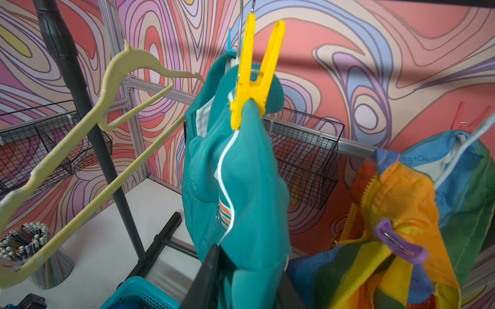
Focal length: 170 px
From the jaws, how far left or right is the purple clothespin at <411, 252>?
4.5 in to the right
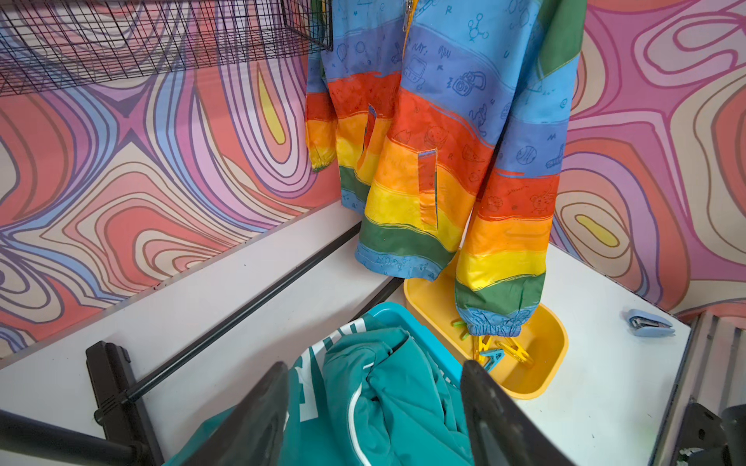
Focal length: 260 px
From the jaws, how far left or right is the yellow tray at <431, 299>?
4.4 in to the right
